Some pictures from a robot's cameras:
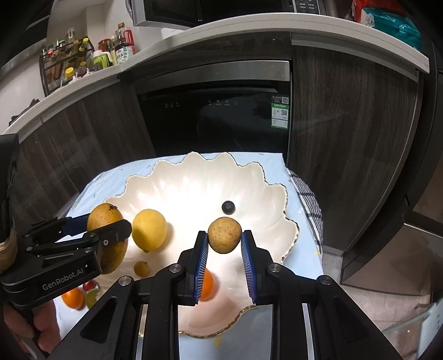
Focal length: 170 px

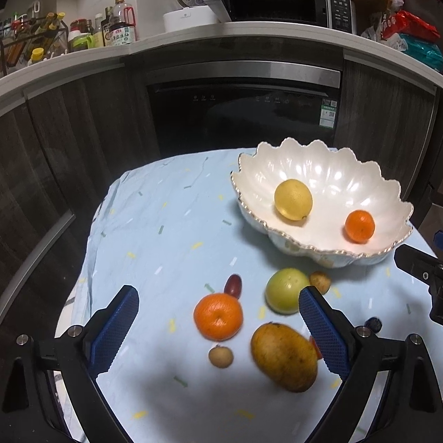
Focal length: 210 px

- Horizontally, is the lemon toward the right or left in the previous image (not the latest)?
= left
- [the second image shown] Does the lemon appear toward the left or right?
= right
